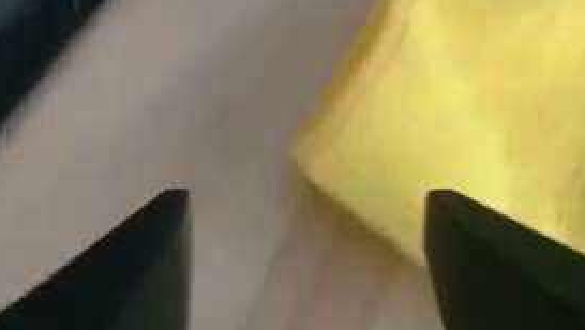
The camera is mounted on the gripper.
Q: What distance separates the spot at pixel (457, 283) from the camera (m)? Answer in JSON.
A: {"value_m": 0.099}
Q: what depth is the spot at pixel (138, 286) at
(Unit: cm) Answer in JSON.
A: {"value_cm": 7.3}
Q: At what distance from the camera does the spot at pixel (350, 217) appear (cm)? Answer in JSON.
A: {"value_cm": 16.7}
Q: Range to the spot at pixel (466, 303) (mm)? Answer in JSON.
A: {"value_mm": 97}
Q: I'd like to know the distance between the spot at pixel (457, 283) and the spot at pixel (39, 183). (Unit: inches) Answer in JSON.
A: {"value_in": 4.1}
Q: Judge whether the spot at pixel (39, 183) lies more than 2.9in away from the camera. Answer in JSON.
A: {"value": true}
